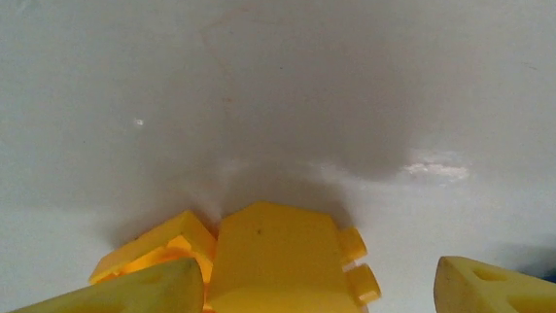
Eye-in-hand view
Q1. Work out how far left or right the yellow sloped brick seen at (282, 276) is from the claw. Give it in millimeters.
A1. left by 8 mm

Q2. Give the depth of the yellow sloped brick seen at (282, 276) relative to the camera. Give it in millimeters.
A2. 88 mm

